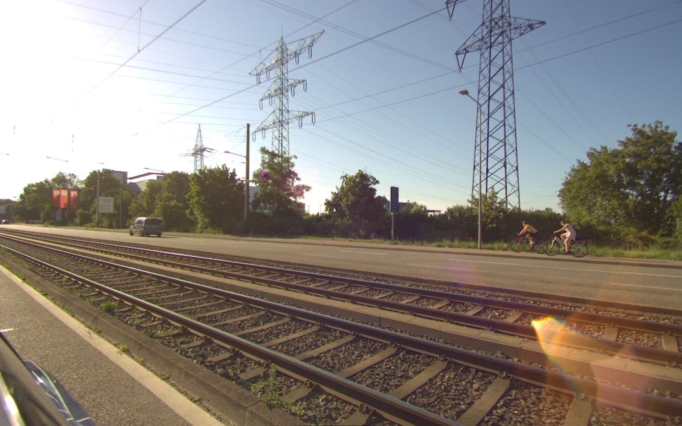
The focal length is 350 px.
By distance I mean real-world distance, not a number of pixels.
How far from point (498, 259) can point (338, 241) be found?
1302 cm

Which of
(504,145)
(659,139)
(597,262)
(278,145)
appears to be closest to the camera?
(597,262)

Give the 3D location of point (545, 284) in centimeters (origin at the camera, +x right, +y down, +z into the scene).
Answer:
(518, 174, 875)

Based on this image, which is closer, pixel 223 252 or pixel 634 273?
pixel 634 273

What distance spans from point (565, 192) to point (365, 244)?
55.6ft

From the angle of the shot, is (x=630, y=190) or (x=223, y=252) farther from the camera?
(x=630, y=190)

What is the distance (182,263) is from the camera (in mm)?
13808

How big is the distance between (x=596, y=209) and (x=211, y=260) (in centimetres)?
2457

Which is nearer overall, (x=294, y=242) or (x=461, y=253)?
(x=461, y=253)

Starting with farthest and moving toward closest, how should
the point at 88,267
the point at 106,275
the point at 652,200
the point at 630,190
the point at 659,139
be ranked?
1. the point at 630,190
2. the point at 659,139
3. the point at 652,200
4. the point at 88,267
5. the point at 106,275

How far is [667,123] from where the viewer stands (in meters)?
24.3

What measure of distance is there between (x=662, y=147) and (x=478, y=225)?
42.5 feet

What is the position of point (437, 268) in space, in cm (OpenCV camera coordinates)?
(334, 182, 1169)

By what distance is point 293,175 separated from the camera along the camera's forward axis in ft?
120

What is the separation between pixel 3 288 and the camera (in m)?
7.59

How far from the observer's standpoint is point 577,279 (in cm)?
975

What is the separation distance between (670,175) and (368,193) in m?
19.6

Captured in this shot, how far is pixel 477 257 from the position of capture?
16.7 metres

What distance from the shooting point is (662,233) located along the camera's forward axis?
21.1m

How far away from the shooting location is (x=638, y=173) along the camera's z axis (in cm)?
2701

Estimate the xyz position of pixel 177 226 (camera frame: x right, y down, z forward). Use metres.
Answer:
(-21.86, 1.96, 48.97)

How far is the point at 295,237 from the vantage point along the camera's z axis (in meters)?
31.2

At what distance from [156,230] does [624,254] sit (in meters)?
35.9
